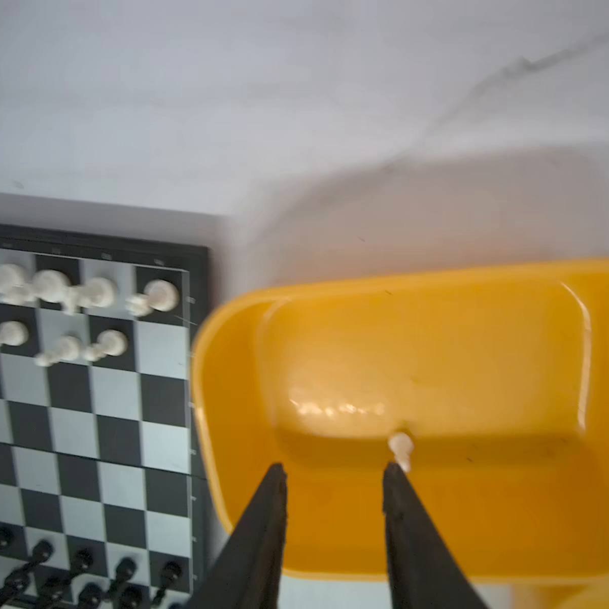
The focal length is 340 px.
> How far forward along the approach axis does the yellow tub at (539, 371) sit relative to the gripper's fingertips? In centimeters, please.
11.3 centimeters
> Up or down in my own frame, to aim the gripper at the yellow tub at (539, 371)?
Down
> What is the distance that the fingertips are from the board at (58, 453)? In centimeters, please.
27.0 centimeters
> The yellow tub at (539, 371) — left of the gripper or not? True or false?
False
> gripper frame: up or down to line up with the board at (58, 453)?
Down
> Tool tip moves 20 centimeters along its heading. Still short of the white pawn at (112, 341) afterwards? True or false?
False
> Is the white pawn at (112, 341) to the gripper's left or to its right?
Left
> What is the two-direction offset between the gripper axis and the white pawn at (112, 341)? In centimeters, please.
14.4 centimeters to the left / 4.4 centimeters down
